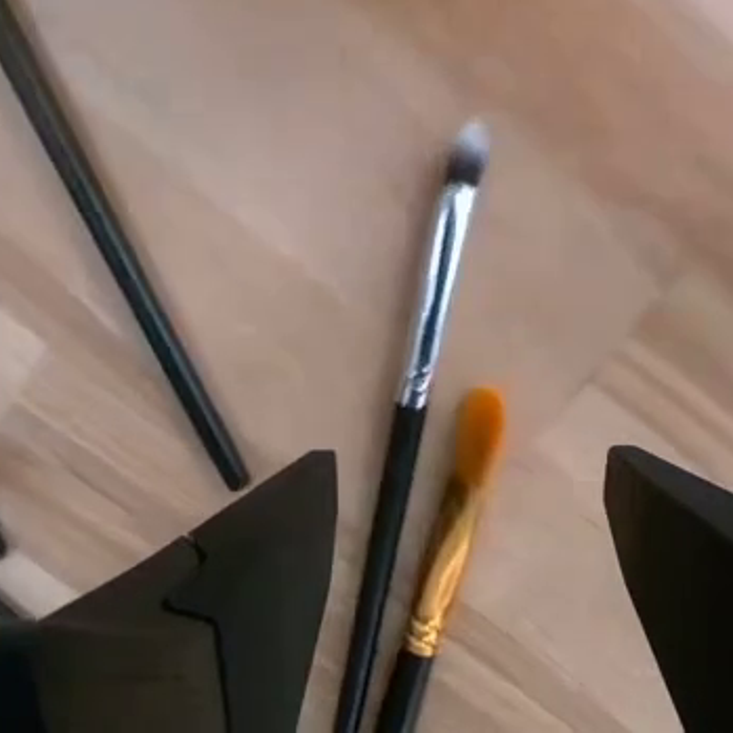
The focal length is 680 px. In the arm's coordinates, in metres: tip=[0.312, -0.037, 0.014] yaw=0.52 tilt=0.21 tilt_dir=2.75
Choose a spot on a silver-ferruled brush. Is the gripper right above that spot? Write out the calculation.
Silver-ferruled brush: at (433, 322)
Spot straight below the gripper: (489, 426)
Error right in the image ≈ -0.011 m
Error up in the image ≈ 0.020 m
Image right, in the arm's axes = (cos(yaw), sin(yaw)) = (cos(0.52), sin(0.52)) = (0.868, 0.497)
Image up, in the arm's axes = (-sin(yaw), cos(yaw)) = (-0.497, 0.868)
Move = error right * image right + error up * image up = -0.011 * (0.868, 0.497) + 0.020 * (-0.497, 0.868) = (-0.019, 0.012) m
New position = tip + move = (0.312, -0.037) + (-0.019, 0.012) = (0.293, -0.025) m
Distance to move = sqrt((-0.019)^2 + 0.012^2) = 0.022 m
Lined up (within 0.02 m)? 0.022 >= 0.02, so no
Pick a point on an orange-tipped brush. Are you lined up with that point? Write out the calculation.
Orange-tipped brush: at (465, 492)
Spot straight below the gripper: (489, 426)
Error right in the image ≈ -0.004 m
Error up in the image ≈ -0.014 m
Image right, in the arm's axes = (cos(yaw), sin(yaw)) = (cos(0.52), sin(0.52)) = (0.868, 0.497)
Image up, in the arm's axes = (-sin(yaw), cos(yaw)) = (-0.497, 0.868)
Move = error right * image right + error up * image up = -0.004 * (0.868, 0.497) + (-0.014) * (-0.497, 0.868) = (0.003, -0.014) m
New position = tip + move = (0.312, -0.037) + (0.003, -0.014) = (0.315, -0.051) m
Distance to move = sqrt(0.003^2 + (-0.014)^2) = 0.014 m
Lined up (within 0.02 m)? 0.014 < 0.02, so yes
